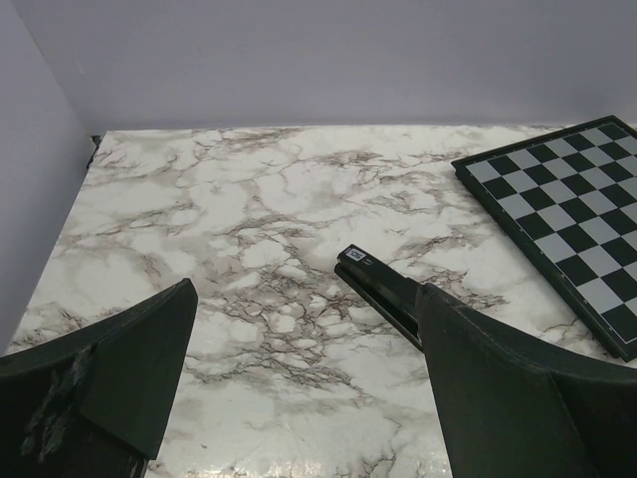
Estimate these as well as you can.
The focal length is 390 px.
Compare point column 534, row 67 with point column 122, row 307: which one is closer to the camera?
Point column 122, row 307 is in front.
For this image, determine the depth of the closed black stapler at column 383, row 294.
Estimated at 42.4 centimeters.
From where the camera sits, does point column 363, row 157 lie nearer than point column 218, row 359? Answer yes or no.
no
How distant is the closed black stapler at column 383, row 294 from point column 363, row 157?
Roughly 24.9 centimeters in a straight line.
What's the camera's distance to point column 406, row 438?
About 36.0 centimeters from the camera.
What's the distance to point column 497, row 227 from the camera position?
That's 51.2 centimeters.
How long would a straight line from point column 122, row 307 to point column 497, row 227 be?
About 47.1 centimeters apart.
